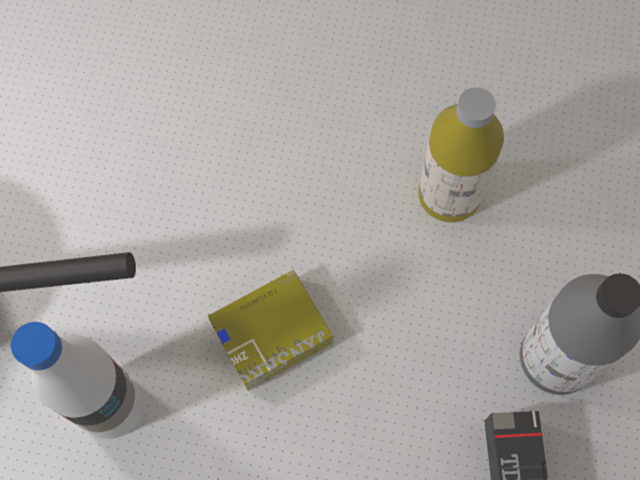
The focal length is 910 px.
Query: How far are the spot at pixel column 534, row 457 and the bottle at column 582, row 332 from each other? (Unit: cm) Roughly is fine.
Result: The distance is about 14 centimetres.
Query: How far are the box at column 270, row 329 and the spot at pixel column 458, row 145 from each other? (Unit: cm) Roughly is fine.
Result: The distance is about 23 centimetres.
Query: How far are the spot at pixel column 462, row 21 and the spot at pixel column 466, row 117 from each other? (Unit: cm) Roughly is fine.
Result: The distance is about 28 centimetres.
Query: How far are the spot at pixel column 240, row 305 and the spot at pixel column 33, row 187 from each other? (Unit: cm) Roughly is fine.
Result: The distance is about 25 centimetres.
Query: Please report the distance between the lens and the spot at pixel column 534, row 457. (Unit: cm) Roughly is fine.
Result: Approximately 77 centimetres.
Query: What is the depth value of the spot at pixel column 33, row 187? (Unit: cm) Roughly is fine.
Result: Looks like 91 centimetres.
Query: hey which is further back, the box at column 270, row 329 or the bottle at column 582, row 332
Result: the box
